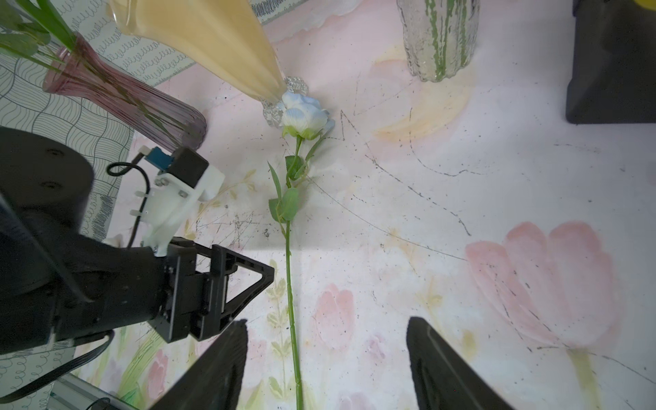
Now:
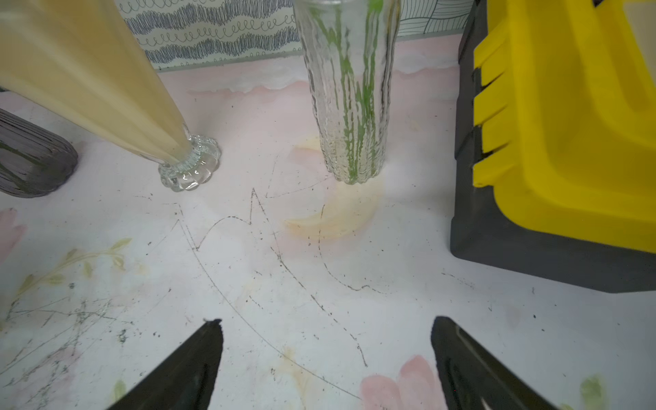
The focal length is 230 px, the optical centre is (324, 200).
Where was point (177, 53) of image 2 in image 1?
[254, 13]
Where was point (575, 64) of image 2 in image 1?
out of view
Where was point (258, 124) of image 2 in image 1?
[336, 53]
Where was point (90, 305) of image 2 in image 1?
[240, 217]
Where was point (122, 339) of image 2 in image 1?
[266, 235]
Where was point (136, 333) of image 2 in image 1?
[275, 230]
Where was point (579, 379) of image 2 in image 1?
out of view
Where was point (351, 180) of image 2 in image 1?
[438, 78]
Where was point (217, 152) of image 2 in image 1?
[305, 87]
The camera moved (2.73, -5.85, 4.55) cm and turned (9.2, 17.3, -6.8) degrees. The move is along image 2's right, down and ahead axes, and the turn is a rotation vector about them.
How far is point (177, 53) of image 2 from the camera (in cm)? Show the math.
Same point in image 1: (254, 13)
Lens distortion: small, but non-square pixels can throw off triangulation
Depth by eye ≈ 47.4 cm
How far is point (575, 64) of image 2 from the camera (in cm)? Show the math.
Same point in image 1: out of view, so can't triangulate
Depth by eye ≈ 10.7 cm
